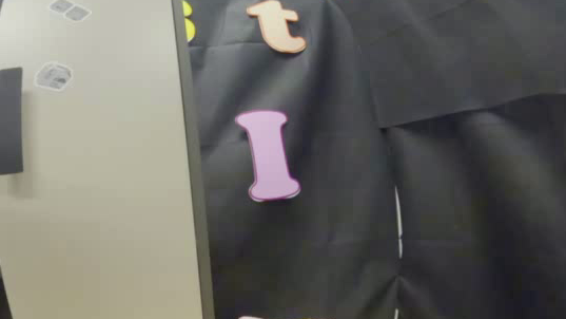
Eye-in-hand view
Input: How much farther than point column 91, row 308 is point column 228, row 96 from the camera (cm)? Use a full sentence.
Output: The front-to-back separation from point column 91, row 308 back to point column 228, row 96 is 67.2 centimetres.
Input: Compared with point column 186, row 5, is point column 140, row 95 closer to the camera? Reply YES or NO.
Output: YES
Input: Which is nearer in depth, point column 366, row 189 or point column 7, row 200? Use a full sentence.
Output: When point column 366, row 189 and point column 7, row 200 are compared by distance to the camera, the closer is point column 7, row 200.
